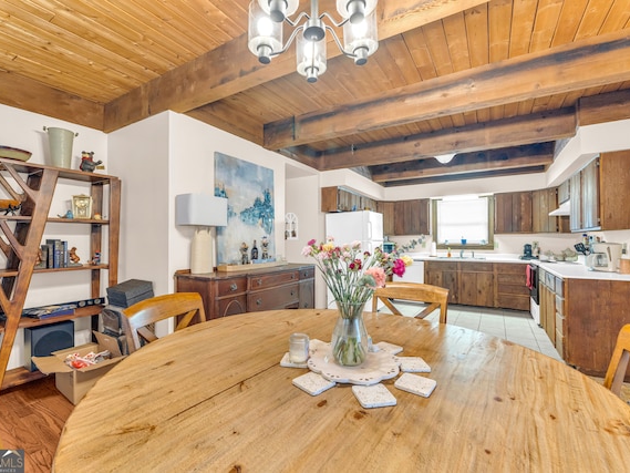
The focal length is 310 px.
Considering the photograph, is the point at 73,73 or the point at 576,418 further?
the point at 73,73

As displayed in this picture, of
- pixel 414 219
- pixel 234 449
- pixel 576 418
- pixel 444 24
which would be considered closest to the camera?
pixel 234 449

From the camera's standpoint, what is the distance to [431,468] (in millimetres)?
602

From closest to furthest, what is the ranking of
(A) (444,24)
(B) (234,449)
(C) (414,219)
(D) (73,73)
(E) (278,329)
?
(B) (234,449)
(E) (278,329)
(A) (444,24)
(D) (73,73)
(C) (414,219)

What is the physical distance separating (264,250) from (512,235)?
463cm

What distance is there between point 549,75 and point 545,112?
1.44 meters

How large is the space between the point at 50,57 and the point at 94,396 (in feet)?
8.56

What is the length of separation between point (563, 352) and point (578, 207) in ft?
5.73

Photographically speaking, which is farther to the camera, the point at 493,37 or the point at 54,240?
the point at 54,240

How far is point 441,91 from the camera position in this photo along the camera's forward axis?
262 cm

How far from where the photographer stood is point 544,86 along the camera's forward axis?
2263 mm

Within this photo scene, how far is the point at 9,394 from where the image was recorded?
2.25 metres

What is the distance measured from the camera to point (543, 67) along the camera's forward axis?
226cm

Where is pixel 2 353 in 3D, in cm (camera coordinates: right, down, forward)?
(-223, 84, 212)

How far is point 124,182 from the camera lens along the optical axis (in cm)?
299

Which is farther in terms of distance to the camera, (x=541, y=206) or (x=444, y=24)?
(x=541, y=206)

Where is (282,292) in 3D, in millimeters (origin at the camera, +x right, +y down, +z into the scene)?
(-345, 598, 3231)

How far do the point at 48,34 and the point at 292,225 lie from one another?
3.53m

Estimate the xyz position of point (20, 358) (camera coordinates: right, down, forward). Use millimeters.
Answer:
(-2468, 1020, 2499)

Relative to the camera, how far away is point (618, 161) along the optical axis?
2.88m

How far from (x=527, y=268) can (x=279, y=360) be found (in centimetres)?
479

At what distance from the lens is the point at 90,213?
2.79 metres

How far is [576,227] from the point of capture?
374cm
